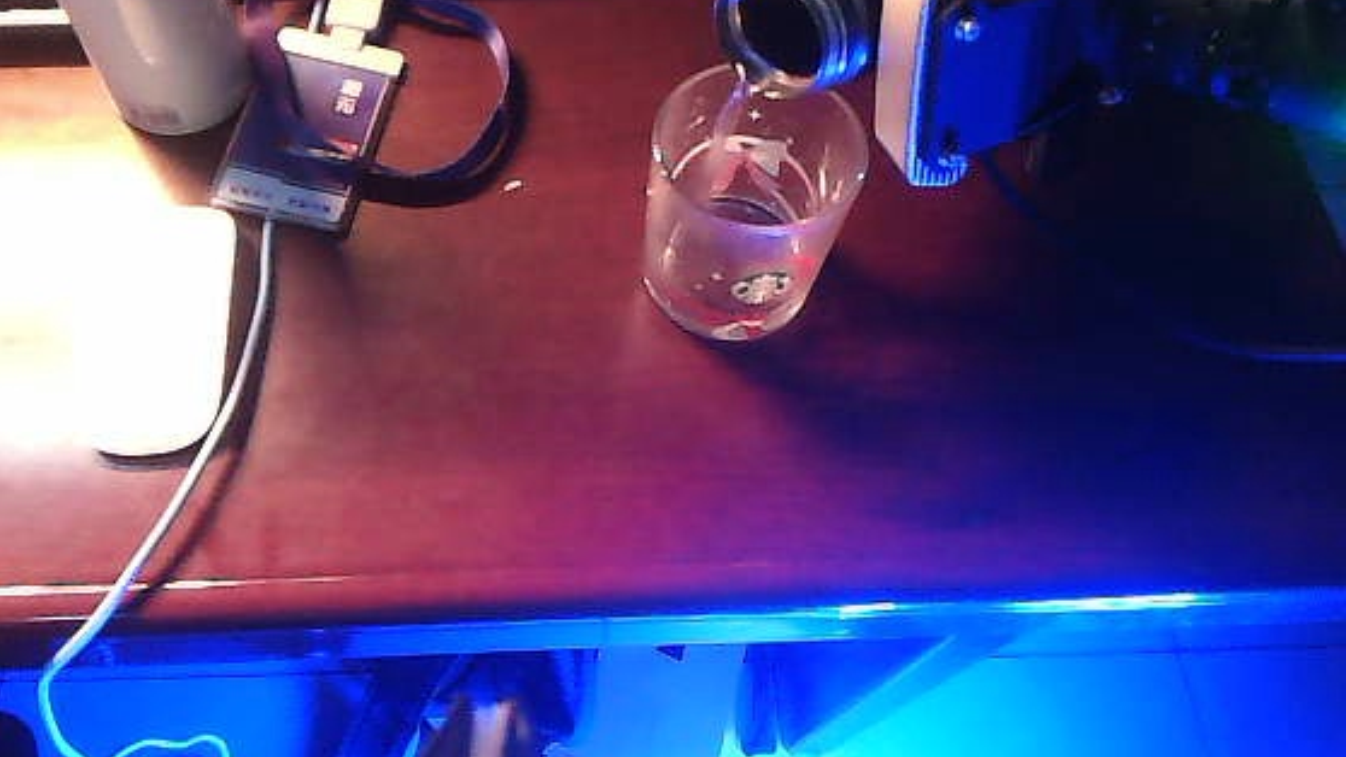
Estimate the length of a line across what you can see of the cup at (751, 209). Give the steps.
True size ≈ 7.2 cm
Opposite edges: (649, 182), (837, 233)
Apparent size = √((837 − 649)² + (233 − 182)²) = 195 px
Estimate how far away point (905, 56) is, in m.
0.326
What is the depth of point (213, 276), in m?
0.460
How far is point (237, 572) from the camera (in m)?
0.409
